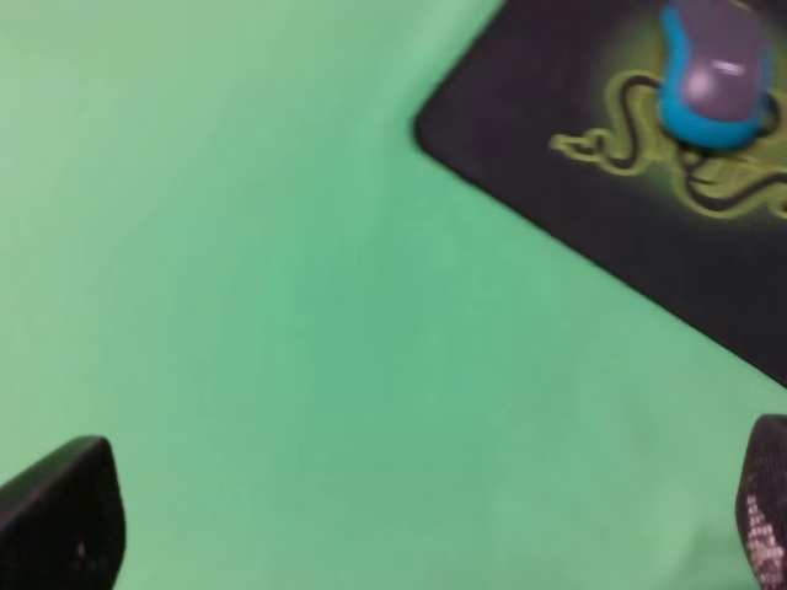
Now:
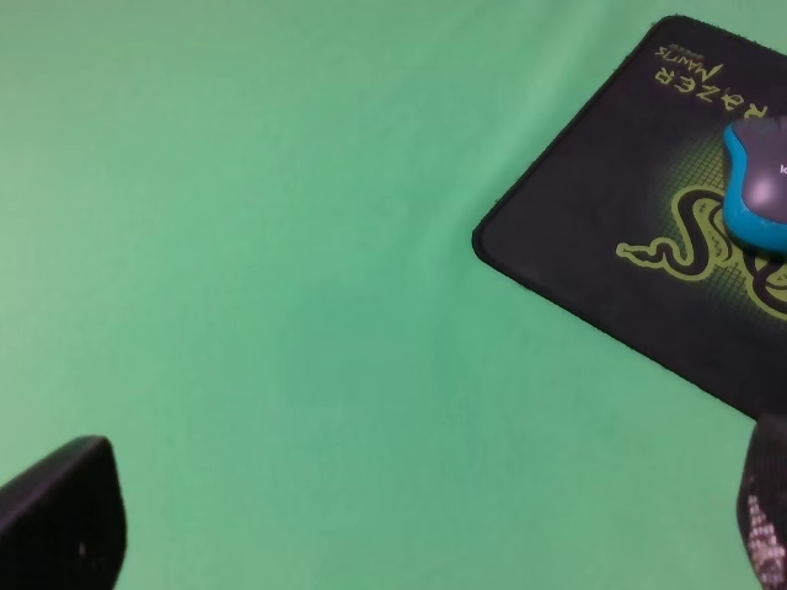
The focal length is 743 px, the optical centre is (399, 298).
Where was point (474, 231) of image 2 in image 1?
[412, 118]
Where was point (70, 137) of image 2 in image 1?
out of view
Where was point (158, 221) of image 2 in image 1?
[68, 103]
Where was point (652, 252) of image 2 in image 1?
[586, 144]
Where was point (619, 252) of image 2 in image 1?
[552, 144]
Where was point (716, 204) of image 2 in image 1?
[650, 91]
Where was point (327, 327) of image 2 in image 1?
[264, 226]
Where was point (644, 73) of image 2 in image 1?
out of view
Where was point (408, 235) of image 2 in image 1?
[344, 122]
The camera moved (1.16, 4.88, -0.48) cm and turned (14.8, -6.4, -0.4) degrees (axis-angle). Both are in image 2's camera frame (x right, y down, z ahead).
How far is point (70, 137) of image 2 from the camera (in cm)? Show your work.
Same point in image 1: out of view, so can't triangulate
Depth by eye ≈ 48.2 cm
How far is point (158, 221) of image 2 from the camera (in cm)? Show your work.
Same point in image 1: (68, 103)
Lens distortion: small
Without the rotation = (68, 103) rotated by (-14.8, 6.4, 0.4) degrees = (173, 301)
Disparity in y = 301 - 221 = 80 px
Pixels from centre = 301 - 298 = 3 px
Depth = (focal length · move down - pixels from centre · move ahead) / disparity = (743 · 4.88 - 3 · (-0.48)) / 80 = (3625.84 - (-1.44)) / 80 = 3627.28 / 80 = 45.3 cm
